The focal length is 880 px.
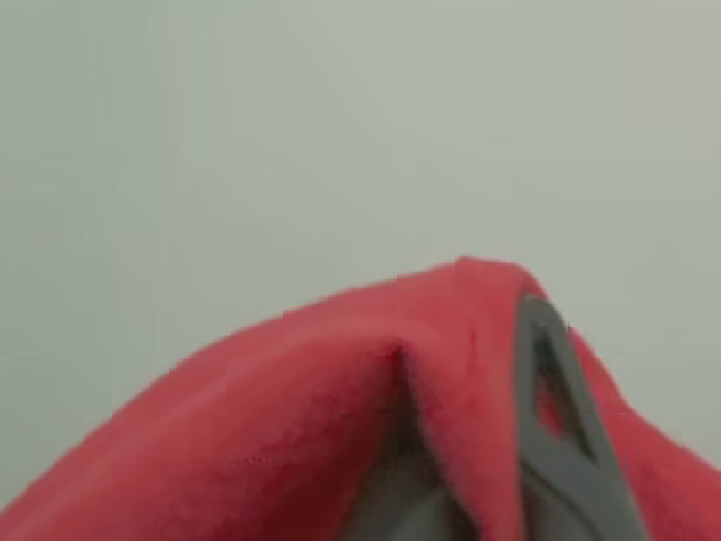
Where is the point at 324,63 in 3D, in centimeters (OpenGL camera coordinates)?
(-2.5, 14.5, -62.1)

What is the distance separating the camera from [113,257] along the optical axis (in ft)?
2.316

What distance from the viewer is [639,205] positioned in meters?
0.595

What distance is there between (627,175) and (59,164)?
1.379 ft

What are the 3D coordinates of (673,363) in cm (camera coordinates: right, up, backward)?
(23.2, -7.0, -62.4)

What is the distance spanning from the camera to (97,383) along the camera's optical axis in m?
0.744

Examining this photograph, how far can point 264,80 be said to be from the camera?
636 millimetres

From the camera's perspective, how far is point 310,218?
659 millimetres

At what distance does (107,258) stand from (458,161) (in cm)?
28.4

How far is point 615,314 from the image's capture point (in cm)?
62.3

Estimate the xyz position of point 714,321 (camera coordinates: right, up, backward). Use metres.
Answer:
(0.257, -0.037, -0.607)

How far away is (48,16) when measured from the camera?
2.166ft

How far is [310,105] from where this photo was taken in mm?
633

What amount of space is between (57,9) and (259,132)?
0.539 feet

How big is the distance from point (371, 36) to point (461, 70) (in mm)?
67

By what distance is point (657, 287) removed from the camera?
1.999ft
